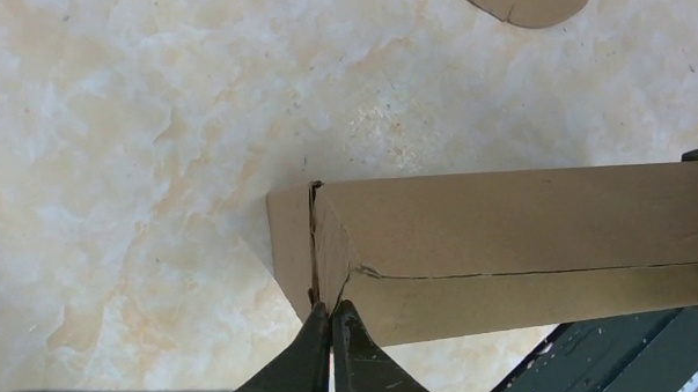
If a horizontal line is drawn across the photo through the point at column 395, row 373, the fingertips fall above it.
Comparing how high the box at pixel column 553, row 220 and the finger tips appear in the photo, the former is higher.
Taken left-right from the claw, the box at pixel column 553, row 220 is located 72 mm right.
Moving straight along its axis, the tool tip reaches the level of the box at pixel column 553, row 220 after 31 mm.
